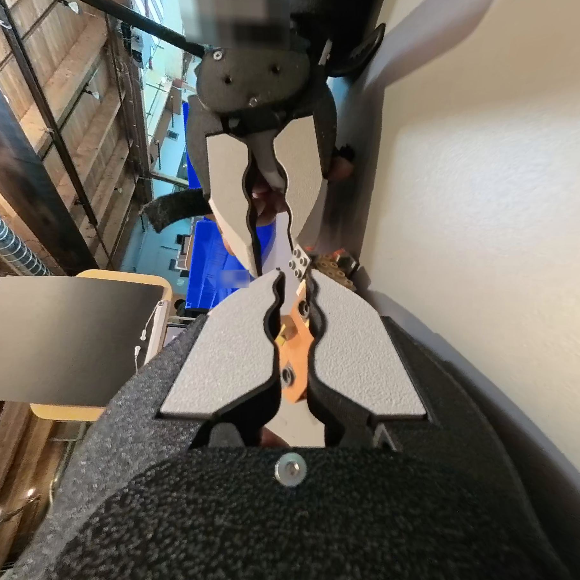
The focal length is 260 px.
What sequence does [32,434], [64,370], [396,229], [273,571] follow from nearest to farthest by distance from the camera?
[273,571] → [396,229] → [64,370] → [32,434]

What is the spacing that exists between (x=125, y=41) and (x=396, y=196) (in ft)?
21.97

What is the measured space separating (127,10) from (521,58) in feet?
5.41

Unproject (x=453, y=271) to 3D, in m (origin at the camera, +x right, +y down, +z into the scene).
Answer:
(0.061, -0.007, 0.095)

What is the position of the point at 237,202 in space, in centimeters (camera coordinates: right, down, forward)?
(-3.2, -5.3, 15.8)

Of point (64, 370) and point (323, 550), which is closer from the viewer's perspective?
point (323, 550)

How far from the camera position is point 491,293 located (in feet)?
0.27

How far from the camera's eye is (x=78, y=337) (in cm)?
60.4

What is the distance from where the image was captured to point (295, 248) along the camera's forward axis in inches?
5.86

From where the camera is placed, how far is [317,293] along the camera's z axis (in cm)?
10.7

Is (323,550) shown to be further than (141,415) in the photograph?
No

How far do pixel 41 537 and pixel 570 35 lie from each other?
174mm

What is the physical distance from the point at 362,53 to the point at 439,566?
0.27 m

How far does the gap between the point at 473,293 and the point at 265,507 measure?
0.09 meters

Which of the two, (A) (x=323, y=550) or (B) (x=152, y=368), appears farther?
(B) (x=152, y=368)

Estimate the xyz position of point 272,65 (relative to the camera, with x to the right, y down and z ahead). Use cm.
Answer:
(-1.0, -13.7, 16.0)

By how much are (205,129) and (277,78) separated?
5.3 cm

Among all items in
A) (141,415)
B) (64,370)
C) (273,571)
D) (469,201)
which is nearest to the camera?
(273,571)

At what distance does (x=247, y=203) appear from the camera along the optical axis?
0.16m

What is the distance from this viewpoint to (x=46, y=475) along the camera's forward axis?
4.87 meters

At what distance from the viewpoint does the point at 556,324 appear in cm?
6.5

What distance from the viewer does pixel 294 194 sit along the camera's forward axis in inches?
6.00

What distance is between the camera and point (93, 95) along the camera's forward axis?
4.77m
